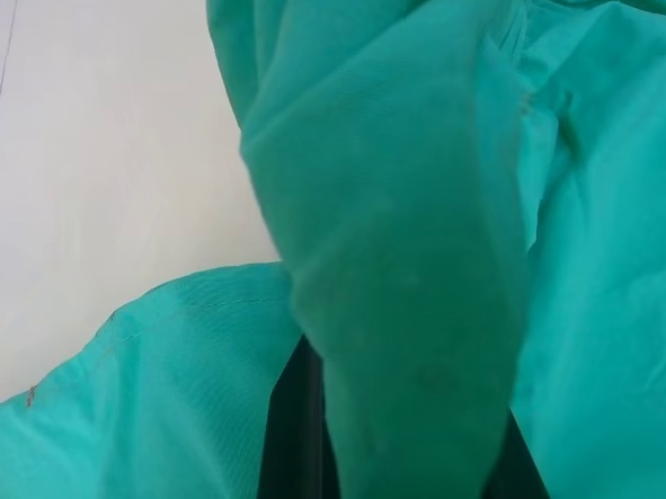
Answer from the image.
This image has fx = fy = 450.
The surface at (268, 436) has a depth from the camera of 65 mm.
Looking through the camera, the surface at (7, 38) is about 337 mm away.
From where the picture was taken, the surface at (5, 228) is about 262 mm away.
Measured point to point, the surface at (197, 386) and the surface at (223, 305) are 19 mm apart.
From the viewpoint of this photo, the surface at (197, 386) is 99 mm away.
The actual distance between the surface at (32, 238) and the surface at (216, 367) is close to 217 mm.
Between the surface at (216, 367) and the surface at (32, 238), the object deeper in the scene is the surface at (32, 238).
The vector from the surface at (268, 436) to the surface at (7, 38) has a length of 408 mm.
